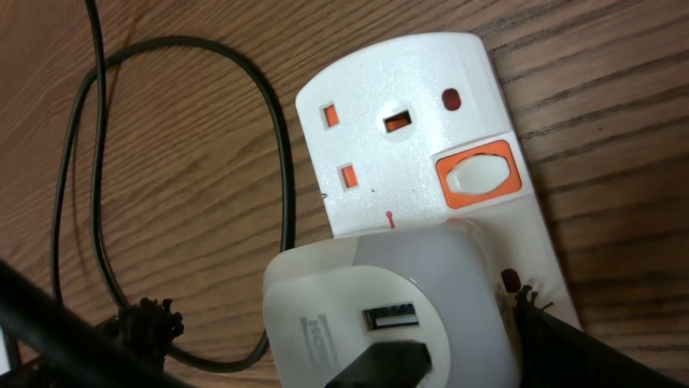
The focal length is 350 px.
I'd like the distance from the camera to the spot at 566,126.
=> 11.0 cm
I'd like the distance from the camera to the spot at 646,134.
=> 10.1 cm
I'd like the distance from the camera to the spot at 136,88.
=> 21.7 cm
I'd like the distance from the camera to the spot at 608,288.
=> 10.7 cm
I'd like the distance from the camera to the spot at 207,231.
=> 19.5 cm
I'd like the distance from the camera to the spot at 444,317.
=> 7.4 cm
